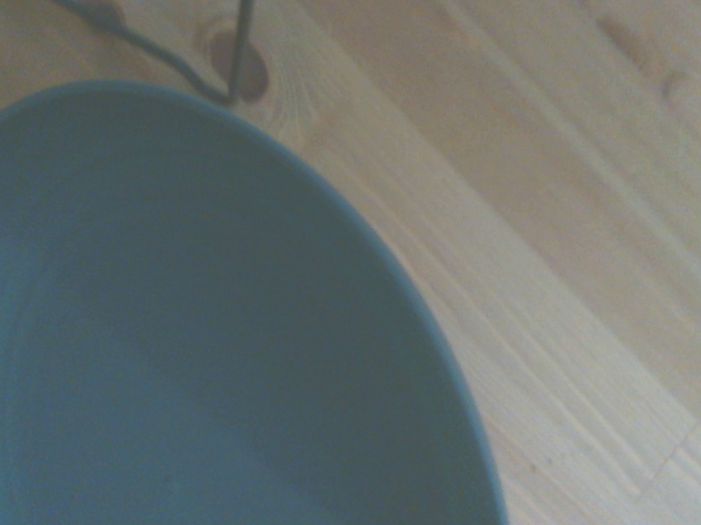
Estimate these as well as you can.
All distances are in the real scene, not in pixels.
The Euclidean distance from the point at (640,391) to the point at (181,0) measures twenty-seven centimetres.
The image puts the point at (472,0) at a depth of thirty-seven centimetres.
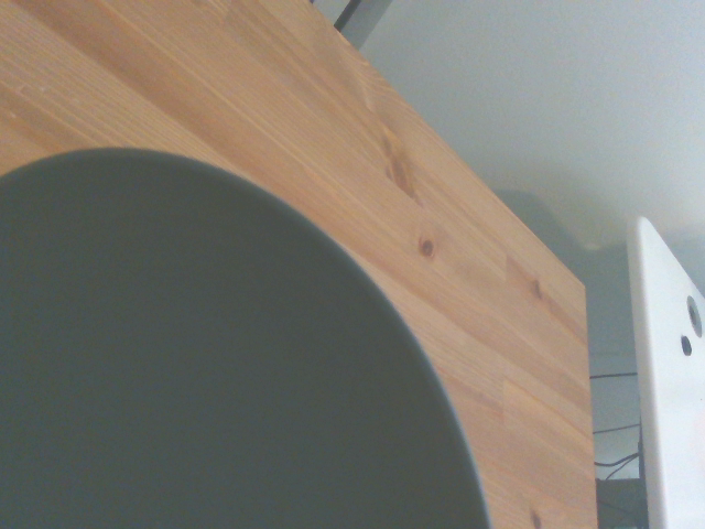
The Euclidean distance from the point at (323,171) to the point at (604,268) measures eighty-seven centimetres.
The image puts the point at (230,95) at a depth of forty centimetres.
